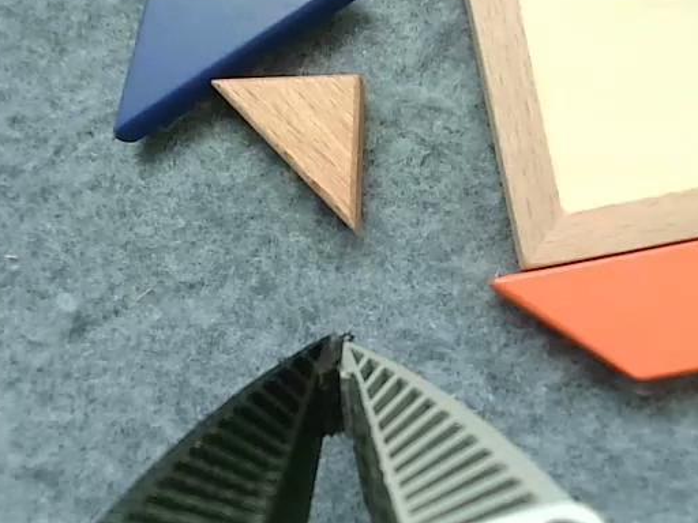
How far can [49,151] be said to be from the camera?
0.507ft

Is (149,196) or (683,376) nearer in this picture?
(683,376)

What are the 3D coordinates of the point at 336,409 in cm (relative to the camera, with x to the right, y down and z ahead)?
(-0.3, 2.9, 12.1)

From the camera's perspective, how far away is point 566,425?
12.7 centimetres

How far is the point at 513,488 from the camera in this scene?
85mm

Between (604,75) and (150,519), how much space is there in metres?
0.118

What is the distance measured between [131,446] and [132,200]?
0.188 feet

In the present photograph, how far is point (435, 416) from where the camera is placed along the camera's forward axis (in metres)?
0.100

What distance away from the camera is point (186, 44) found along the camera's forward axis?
0.457 feet

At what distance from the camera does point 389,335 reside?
5.35 inches

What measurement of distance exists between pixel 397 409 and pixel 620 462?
0.180 feet

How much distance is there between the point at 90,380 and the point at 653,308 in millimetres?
125

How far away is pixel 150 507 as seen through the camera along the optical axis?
0.280ft

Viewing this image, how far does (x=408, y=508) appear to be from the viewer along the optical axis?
8.2 centimetres

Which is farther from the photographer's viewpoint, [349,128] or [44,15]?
[44,15]

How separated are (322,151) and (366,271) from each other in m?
0.028

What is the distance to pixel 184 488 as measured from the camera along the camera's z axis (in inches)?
3.50

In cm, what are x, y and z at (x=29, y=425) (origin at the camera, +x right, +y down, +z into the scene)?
(-7.5, 3.9, 14.9)

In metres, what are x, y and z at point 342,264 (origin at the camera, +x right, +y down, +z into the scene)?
(-0.001, 0.001, 0.139)

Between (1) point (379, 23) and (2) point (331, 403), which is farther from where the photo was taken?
(1) point (379, 23)

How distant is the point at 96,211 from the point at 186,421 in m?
0.055
